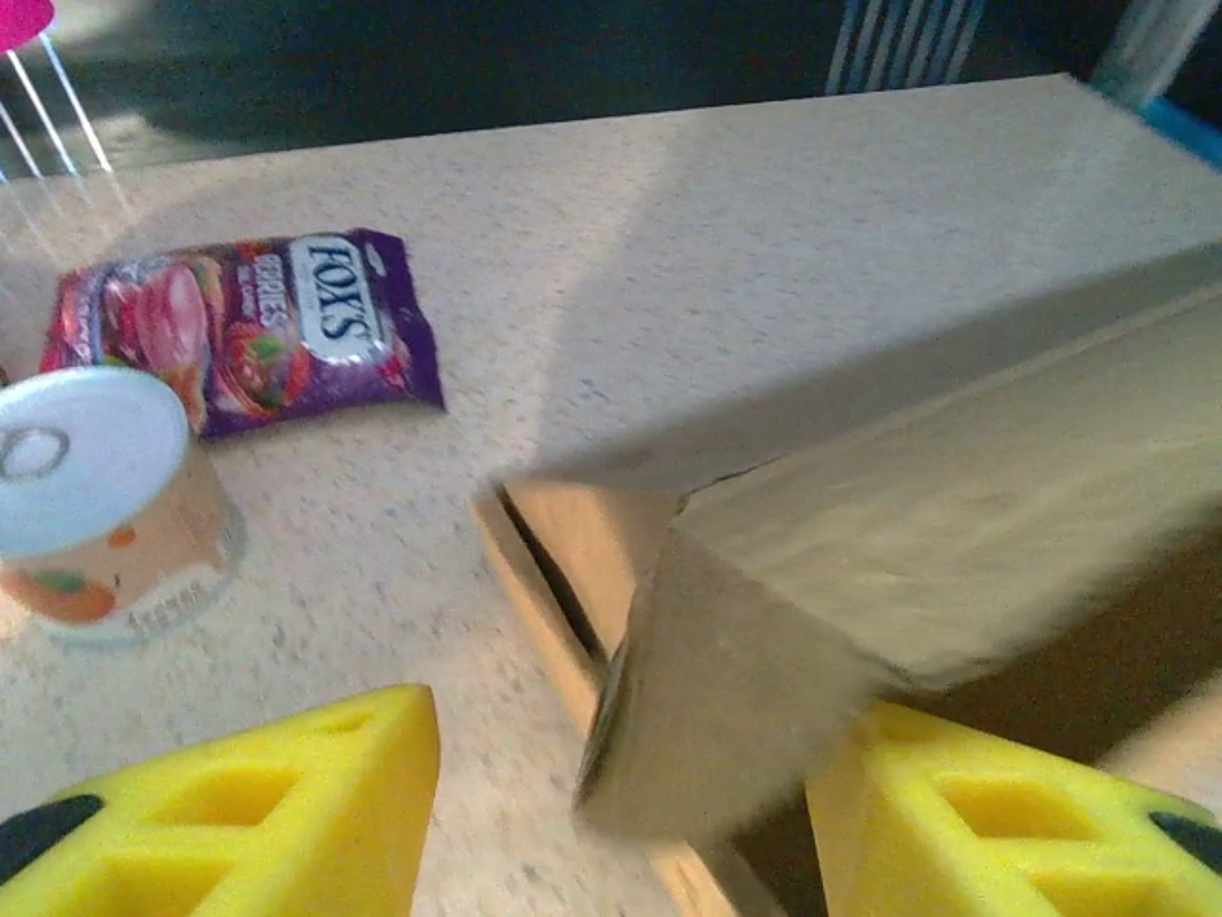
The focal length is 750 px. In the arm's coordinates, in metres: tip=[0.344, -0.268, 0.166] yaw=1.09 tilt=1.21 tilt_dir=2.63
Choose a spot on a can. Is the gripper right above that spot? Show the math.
Can: pixel (86, 488)
Where the gripper would land: below the image
Error right in the image ≈ -0.155 m
Error up in the image ≈ 0.103 m
Image right, in the arm's axes = (cos(yaw), sin(yaw)) = (cos(1.09), sin(1.09)) = (0.462, 0.887)
Image up, in the arm's axes = (-sin(yaw), cos(yaw)) = (-0.887, 0.462)
Move = error right · image right + error up · image up = -0.155 · (0.462, 0.887) + 0.103 · (-0.887, 0.462) = (-0.163, -0.090) m
New position = tip + move = (0.344, -0.268) + (-0.163, -0.090) = (0.181, -0.358) m
Length of the move = √((-0.163)² + (-0.090)²) = 0.186 m
Lined up (within 0.02 m)? 0.186 ≥ 0.02, so no
